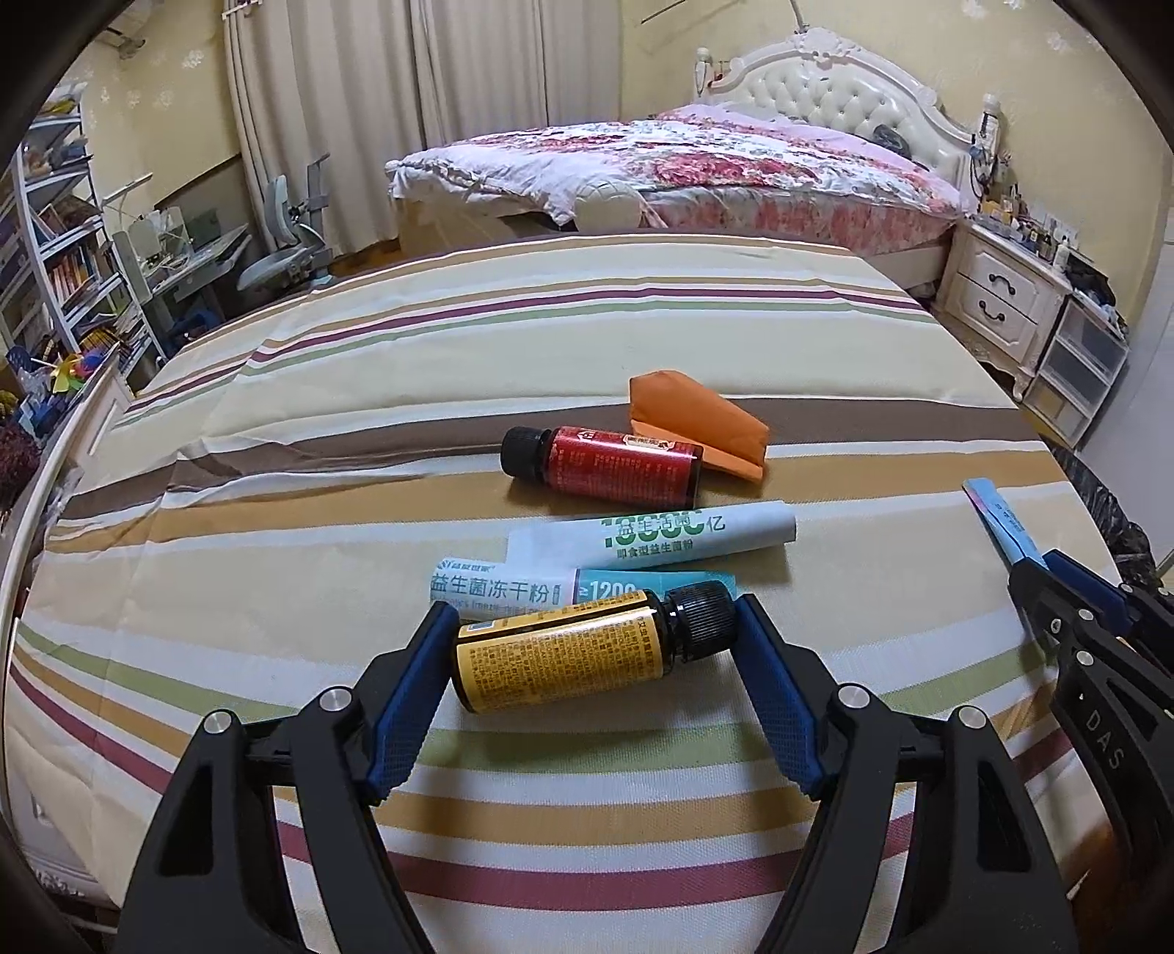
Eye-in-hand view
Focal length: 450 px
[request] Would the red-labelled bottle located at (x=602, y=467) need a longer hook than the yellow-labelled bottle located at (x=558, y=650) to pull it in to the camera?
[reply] yes
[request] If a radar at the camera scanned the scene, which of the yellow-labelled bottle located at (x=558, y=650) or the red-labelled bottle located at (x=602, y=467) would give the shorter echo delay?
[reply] the yellow-labelled bottle
